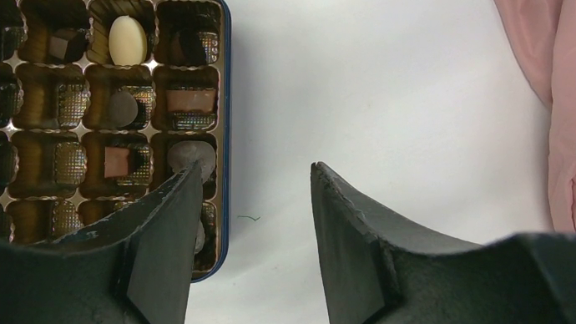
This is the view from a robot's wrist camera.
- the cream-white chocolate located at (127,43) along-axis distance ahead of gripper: 12.1 centimetres.
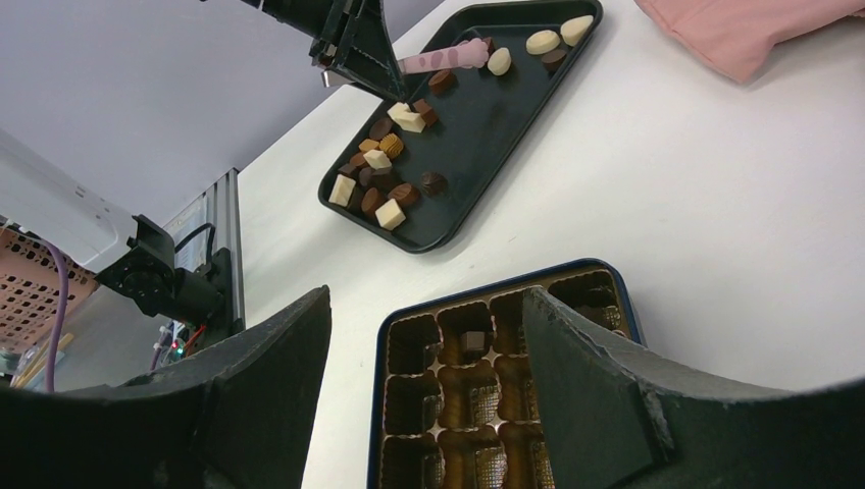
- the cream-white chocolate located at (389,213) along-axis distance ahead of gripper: 24.7 centimetres.
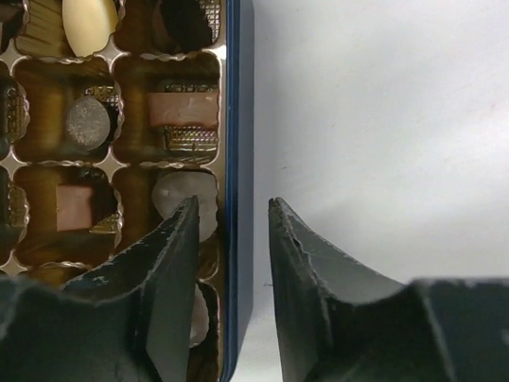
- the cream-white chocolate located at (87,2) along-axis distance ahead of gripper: 8.4 centimetres.
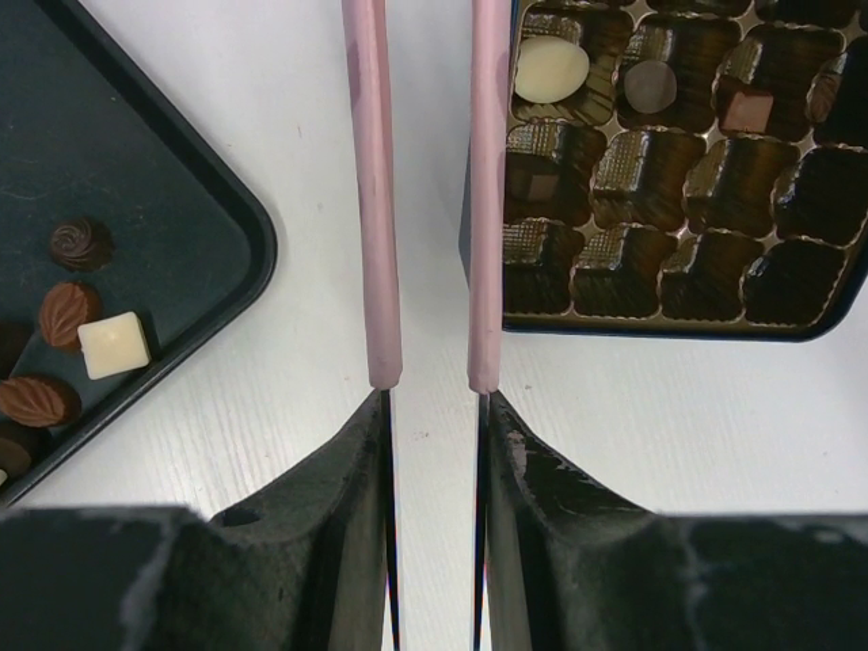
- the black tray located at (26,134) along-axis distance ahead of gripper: 18.8 centimetres.
